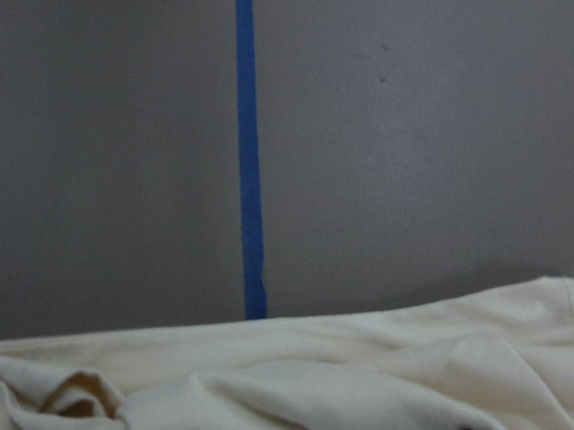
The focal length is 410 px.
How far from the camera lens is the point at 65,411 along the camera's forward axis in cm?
16.5

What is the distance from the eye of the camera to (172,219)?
0.666 feet

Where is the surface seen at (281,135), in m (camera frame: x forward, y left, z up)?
(0.217, 0.004, 0.041)

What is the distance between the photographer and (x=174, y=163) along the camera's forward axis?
0.699 feet

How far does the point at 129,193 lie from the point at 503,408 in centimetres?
19.4

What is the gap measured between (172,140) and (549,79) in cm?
20.6

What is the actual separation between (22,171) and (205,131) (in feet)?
0.32

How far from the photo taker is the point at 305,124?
0.22m

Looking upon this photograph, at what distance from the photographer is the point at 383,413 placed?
163mm

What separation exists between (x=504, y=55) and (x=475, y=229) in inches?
4.19

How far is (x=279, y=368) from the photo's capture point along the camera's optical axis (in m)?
0.17

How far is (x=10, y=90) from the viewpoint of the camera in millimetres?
230

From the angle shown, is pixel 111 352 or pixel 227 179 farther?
pixel 227 179

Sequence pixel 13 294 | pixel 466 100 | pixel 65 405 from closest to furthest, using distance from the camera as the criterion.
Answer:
pixel 65 405, pixel 13 294, pixel 466 100

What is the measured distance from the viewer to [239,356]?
0.573 feet

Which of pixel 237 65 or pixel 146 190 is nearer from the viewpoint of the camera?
pixel 146 190

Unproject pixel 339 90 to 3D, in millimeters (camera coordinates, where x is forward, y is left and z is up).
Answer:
(226, -28, 67)

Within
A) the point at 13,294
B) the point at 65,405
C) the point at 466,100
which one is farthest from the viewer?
the point at 466,100

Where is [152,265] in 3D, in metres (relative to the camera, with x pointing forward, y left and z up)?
(0.195, 0.064, -0.025)

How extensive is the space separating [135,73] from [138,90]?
0.036 feet

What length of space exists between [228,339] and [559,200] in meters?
0.17

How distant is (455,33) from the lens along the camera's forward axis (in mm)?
237

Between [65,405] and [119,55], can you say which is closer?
[65,405]
